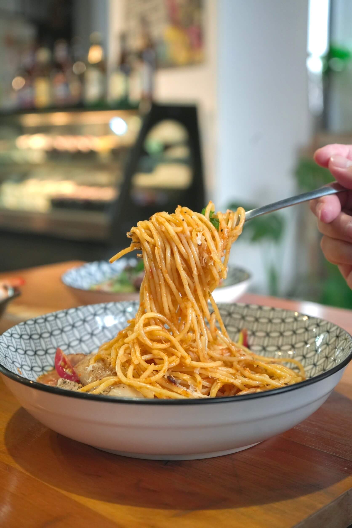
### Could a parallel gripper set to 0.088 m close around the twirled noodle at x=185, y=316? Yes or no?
no

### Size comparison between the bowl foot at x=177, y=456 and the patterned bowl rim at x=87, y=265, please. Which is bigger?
patterned bowl rim

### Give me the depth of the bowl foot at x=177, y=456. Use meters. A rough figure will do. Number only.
0.49

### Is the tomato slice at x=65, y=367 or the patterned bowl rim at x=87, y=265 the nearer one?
tomato slice

